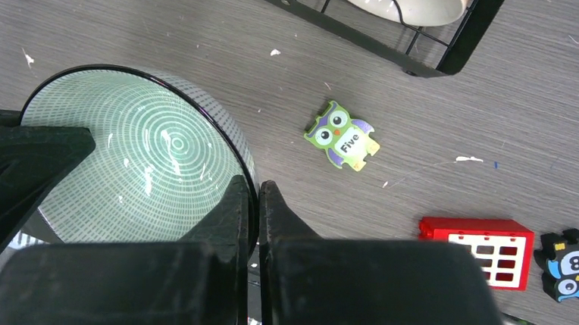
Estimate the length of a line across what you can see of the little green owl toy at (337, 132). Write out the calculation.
True size: about 6.4 cm
Edges: (316, 117), (366, 155)
Apparent size = sqrt((366 - 316)^2 + (155 - 117)^2) = 63 px
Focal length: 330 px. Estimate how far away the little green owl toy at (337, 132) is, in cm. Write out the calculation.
Depth = focal length * true size / apparent size = 330 * 6.4 / 63 = 33.5 cm
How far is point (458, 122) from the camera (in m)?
0.338
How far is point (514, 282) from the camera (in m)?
0.329
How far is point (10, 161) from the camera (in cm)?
12.7
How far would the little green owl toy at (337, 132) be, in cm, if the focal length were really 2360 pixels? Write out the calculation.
Depth = focal length * true size / apparent size = 2360 * 6.4 / 63 = 239.7 cm
